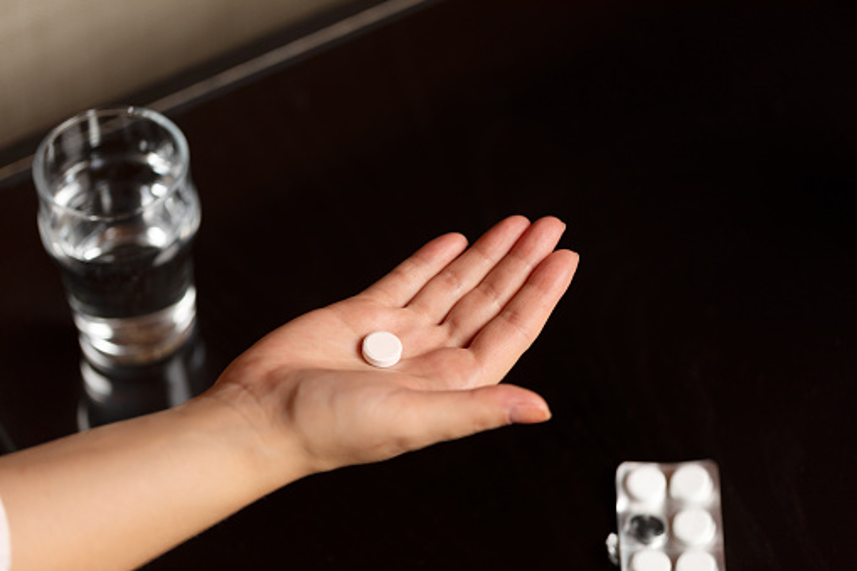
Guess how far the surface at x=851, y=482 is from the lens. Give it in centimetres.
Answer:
Roughly 83.2 cm.
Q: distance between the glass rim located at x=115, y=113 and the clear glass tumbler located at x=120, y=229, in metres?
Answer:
Roughly 0.055 m.
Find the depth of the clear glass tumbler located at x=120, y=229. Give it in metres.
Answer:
Roughly 0.856 m.
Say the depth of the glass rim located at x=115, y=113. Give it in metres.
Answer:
Roughly 0.855 m.
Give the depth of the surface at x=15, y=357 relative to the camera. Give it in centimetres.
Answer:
Roughly 86.4 cm.
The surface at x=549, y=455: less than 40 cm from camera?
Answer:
No.
